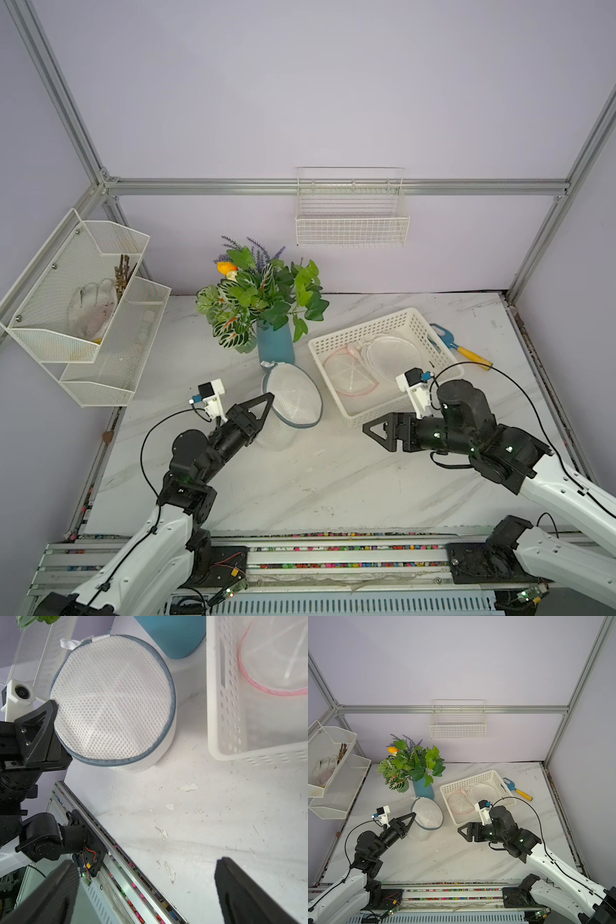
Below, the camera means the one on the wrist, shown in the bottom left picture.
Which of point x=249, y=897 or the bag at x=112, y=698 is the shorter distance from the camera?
point x=249, y=897

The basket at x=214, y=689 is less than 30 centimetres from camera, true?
yep

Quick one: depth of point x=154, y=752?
23.0 centimetres

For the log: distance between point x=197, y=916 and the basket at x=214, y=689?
28.5 centimetres

